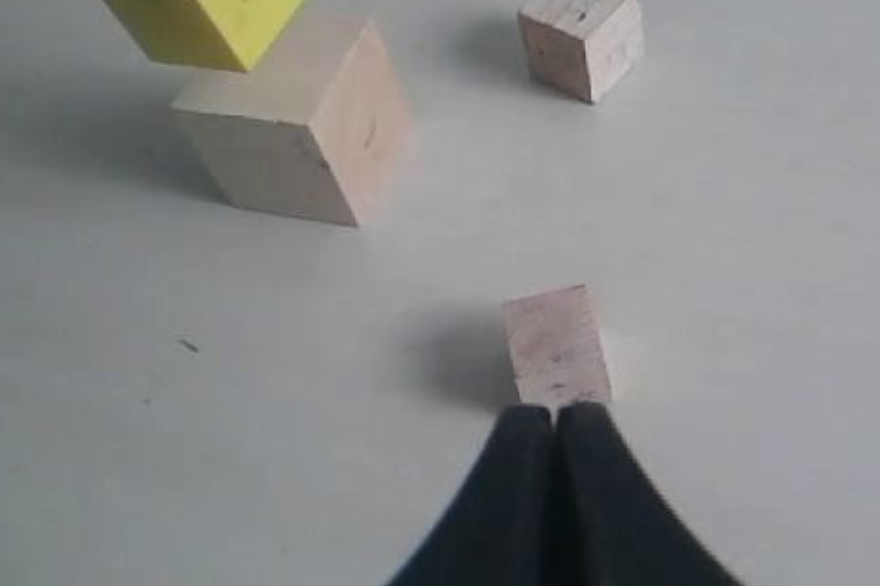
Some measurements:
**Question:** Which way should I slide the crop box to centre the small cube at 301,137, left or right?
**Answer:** left

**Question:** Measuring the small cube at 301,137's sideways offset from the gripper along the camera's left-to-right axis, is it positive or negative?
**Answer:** negative

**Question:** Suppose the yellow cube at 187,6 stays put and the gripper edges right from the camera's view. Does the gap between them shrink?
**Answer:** no

